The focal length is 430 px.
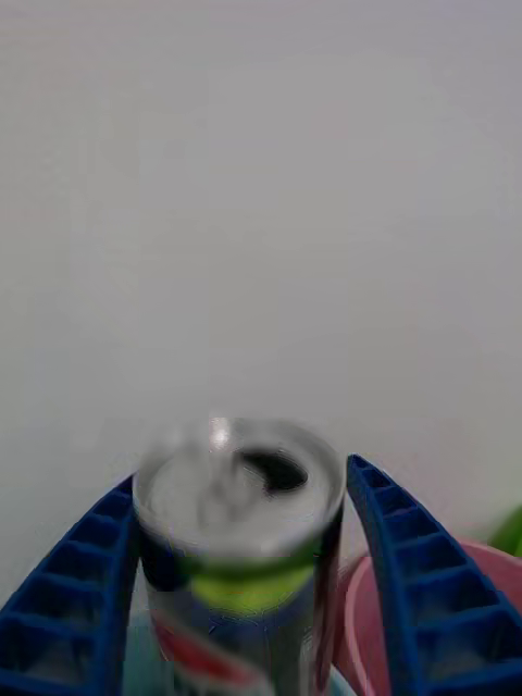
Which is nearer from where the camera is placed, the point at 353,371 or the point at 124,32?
the point at 124,32

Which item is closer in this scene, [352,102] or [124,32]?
[124,32]

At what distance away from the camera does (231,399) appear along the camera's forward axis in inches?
8.07

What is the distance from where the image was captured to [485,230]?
23.3 centimetres

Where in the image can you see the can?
[239,544]

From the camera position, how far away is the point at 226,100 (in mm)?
162

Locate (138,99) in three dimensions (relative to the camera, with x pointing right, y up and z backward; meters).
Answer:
(-0.043, 0.089, -0.151)

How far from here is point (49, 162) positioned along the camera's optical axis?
0.146 metres

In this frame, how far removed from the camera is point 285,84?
16.9cm

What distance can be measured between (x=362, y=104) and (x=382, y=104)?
10mm

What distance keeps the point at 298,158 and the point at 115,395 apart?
127 millimetres

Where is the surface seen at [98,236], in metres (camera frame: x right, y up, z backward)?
(-0.060, 0.043, -0.159)

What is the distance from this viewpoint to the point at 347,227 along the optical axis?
7.85 inches

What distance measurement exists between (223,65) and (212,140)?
0.087ft

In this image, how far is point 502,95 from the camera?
0.209m

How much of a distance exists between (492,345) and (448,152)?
0.123 metres

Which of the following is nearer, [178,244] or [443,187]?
[178,244]

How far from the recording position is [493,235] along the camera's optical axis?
23.6cm
